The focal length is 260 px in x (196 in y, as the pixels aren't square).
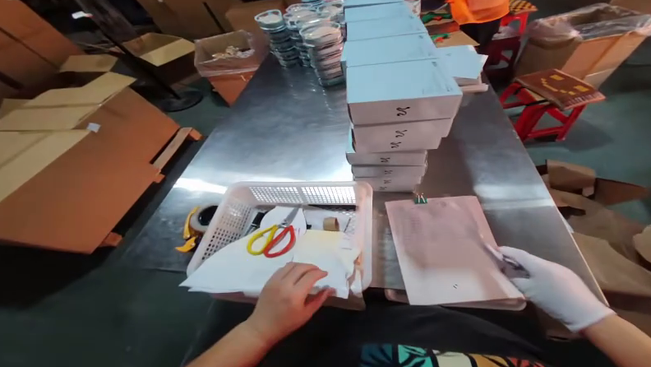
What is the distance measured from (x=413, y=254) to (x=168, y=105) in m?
3.277

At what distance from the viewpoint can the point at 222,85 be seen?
7.367ft

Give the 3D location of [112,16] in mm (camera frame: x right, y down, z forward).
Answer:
(-1470, -1516, 1642)

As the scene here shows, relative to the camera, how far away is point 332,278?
0.556 m

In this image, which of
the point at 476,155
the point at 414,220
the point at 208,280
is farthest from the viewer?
the point at 476,155

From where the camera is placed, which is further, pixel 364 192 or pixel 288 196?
pixel 288 196

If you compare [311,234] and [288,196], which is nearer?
[311,234]

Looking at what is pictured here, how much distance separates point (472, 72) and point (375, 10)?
512mm

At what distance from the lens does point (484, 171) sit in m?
0.748

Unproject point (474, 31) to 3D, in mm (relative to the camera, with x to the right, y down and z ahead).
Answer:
(894, -1197, 1301)

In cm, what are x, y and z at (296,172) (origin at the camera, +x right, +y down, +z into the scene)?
(-9.8, -5.5, 92.4)

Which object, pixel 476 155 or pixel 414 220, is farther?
pixel 476 155

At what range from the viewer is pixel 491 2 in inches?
42.67

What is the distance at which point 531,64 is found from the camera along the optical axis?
143.9 cm

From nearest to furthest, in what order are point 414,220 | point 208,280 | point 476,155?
point 208,280
point 414,220
point 476,155

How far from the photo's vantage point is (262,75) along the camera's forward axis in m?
1.374

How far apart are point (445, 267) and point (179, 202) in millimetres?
851

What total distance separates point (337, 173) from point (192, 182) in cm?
54.3

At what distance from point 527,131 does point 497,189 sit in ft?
3.237

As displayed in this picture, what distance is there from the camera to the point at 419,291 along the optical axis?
2.082 feet

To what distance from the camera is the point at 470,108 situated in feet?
2.947

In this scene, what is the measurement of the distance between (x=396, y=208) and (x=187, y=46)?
287.4cm

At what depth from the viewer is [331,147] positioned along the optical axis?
0.985 metres
